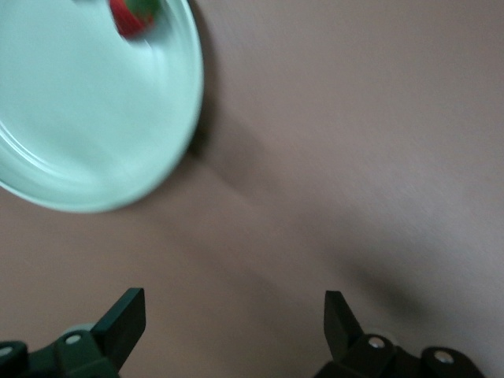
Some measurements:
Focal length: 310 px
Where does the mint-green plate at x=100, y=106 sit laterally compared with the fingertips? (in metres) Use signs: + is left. 0.104
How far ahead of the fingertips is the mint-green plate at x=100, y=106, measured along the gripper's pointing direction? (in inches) 2.8
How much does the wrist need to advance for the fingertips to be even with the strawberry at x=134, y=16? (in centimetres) 3.4
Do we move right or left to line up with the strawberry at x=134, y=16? left
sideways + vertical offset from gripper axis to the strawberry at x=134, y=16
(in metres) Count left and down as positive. 0.063, -0.167
